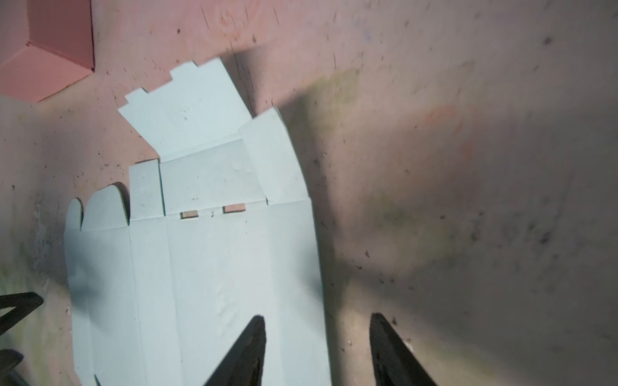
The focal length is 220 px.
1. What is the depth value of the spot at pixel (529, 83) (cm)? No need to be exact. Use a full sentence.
In camera coordinates, the spot at pixel (529, 83) has a depth of 9 centimeters.
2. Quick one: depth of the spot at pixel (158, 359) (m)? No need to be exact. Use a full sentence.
In this image, the depth of the spot at pixel (158, 359) is roughly 0.19 meters.
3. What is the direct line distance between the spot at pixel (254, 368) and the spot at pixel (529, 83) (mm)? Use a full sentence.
The distance of the spot at pixel (254, 368) from the spot at pixel (529, 83) is about 146 millimeters.
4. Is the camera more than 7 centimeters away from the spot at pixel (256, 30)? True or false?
true
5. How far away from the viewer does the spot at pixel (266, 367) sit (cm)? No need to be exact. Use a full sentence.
Relative to the camera, the spot at pixel (266, 367) sits at a depth of 14 centimeters.
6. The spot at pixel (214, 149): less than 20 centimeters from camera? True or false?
true
